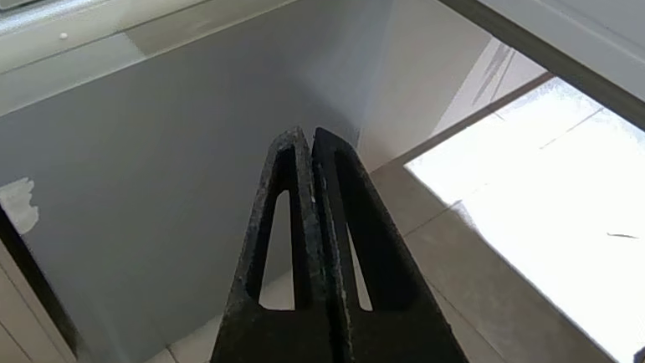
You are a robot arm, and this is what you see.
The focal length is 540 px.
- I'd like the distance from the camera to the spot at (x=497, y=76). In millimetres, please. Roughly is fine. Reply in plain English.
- Depth: 1490 millimeters.
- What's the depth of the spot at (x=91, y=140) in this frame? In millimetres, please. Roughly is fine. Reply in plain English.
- Close to 607 millimeters.
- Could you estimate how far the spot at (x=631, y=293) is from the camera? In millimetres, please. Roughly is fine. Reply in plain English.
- 1407 millimeters.
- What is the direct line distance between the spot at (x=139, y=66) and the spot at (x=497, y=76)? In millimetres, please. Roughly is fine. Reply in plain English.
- Around 1136 millimeters, point to point.
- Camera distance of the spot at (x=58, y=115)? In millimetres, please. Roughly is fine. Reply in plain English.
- Roughly 552 millimeters.
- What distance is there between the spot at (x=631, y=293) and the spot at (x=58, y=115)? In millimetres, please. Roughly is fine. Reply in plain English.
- The distance is about 1384 millimeters.
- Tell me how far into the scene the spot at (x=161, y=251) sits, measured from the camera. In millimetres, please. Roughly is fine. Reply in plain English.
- Estimated at 873 millimeters.
